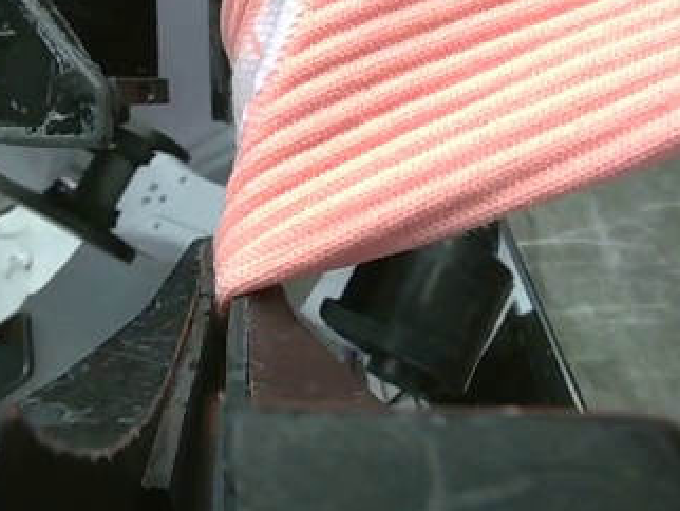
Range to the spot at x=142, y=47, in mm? 278 millimetres.
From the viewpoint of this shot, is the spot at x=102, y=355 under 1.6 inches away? No.
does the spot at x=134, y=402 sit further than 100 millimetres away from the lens No.
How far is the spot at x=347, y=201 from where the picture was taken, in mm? 118 millimetres.
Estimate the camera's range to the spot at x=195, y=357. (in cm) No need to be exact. 9 centimetres.
